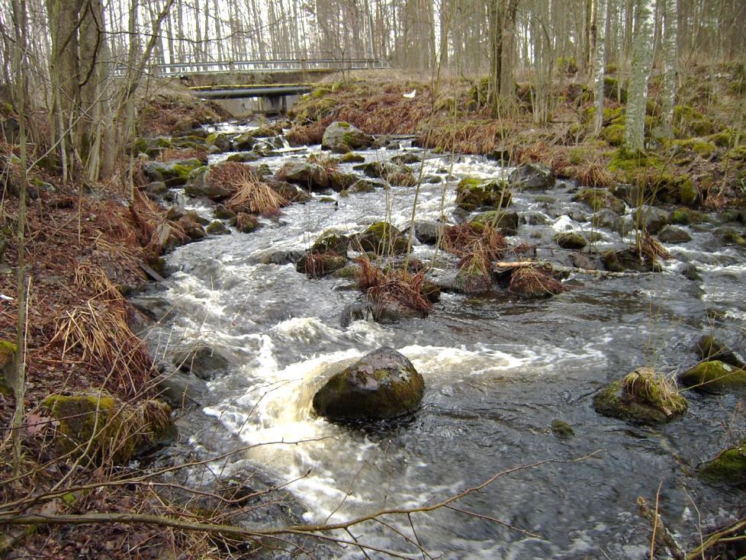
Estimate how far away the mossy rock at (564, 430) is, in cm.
461.7
